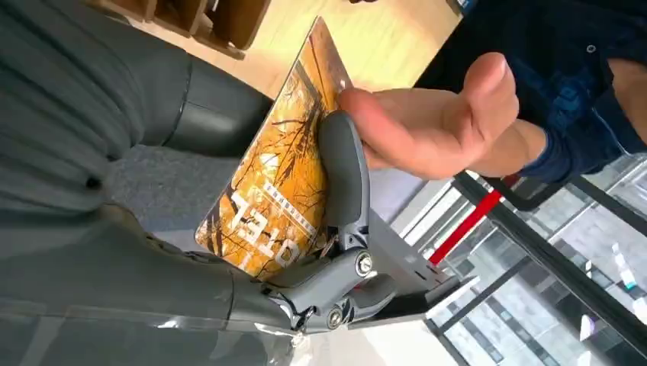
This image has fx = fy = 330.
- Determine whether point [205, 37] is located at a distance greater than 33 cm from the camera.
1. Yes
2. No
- 2
